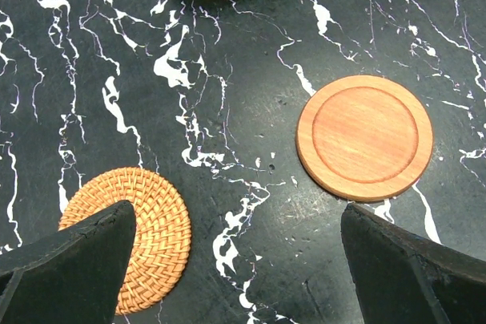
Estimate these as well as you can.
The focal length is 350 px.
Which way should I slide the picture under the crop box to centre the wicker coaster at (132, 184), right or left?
right

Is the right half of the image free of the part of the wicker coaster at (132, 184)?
yes

